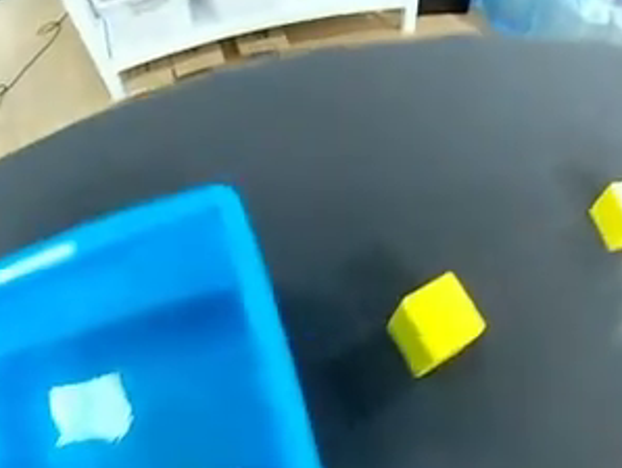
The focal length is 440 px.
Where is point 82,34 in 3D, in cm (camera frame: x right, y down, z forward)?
(-63.1, -65.8, 112.9)

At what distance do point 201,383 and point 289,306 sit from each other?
0.057 meters

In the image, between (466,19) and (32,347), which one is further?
(466,19)

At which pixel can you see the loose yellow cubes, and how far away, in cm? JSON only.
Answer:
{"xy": [433, 322], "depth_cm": 18.5}

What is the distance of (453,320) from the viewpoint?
0.613 feet

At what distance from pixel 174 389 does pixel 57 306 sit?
2.69 inches

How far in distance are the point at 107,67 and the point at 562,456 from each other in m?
1.445

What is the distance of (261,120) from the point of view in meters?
0.282

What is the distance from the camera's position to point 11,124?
1.302 metres

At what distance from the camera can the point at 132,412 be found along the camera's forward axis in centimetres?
18.2

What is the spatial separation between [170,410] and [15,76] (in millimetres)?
1858

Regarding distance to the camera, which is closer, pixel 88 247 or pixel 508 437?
pixel 88 247

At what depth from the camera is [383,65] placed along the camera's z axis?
0.317m

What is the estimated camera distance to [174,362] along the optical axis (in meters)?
0.196

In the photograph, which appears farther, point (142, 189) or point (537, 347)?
point (142, 189)

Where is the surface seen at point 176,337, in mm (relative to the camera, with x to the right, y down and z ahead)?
(-65, 50, 202)

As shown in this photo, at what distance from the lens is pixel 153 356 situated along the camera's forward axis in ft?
0.646

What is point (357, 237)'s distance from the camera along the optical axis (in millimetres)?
238
